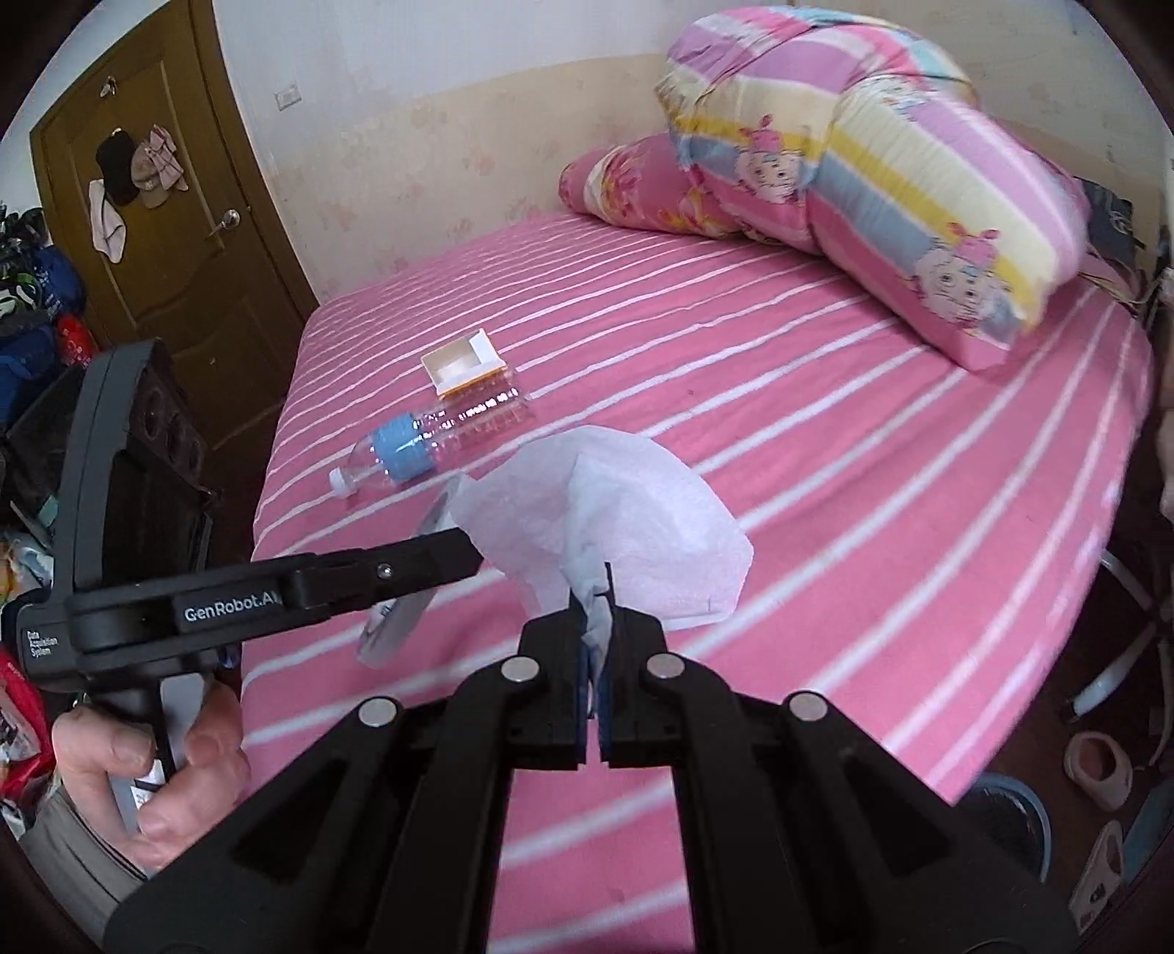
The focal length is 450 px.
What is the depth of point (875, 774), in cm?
4.9
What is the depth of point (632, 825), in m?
0.182
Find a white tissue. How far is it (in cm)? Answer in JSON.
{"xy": [585, 498], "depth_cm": 13.0}
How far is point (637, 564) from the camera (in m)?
0.126
